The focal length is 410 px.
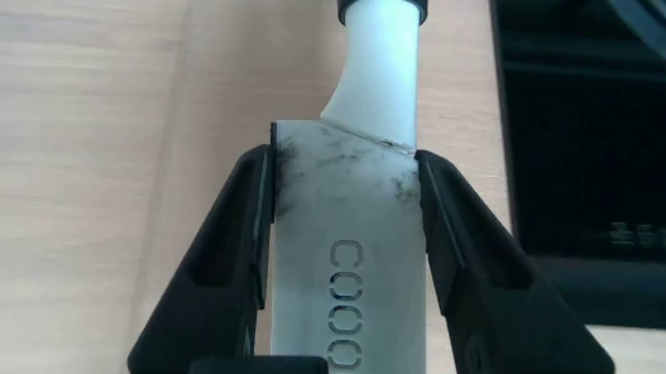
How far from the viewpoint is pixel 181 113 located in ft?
0.888

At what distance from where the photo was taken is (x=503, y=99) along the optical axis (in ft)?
0.949

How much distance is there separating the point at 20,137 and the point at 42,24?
0.087m

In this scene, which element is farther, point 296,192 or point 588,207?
point 588,207

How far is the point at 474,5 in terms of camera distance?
307mm

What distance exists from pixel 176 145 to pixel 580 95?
276mm

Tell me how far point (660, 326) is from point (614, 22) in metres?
0.208

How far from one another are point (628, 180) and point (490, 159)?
9.1 centimetres

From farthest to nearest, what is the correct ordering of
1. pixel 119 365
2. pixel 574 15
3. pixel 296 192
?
pixel 574 15
pixel 119 365
pixel 296 192

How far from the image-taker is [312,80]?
286 millimetres

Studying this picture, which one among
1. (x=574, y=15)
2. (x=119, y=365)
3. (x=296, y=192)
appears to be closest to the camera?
(x=296, y=192)

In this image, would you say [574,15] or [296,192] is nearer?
[296,192]

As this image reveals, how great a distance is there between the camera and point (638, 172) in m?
0.282

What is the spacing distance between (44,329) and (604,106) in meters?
0.376

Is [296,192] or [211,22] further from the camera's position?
[211,22]

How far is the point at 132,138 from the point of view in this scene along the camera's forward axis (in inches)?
10.31

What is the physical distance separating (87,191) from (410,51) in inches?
8.30

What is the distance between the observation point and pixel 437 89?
29.2cm

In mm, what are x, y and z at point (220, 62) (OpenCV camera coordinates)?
(-79, -87, 284)

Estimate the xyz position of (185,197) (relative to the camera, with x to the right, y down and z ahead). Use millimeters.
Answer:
(-92, 7, 253)

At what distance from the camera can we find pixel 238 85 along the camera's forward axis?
28.1 cm

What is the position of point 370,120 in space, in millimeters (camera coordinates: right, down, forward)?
(13, -22, 139)

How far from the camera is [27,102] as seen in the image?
26.1cm
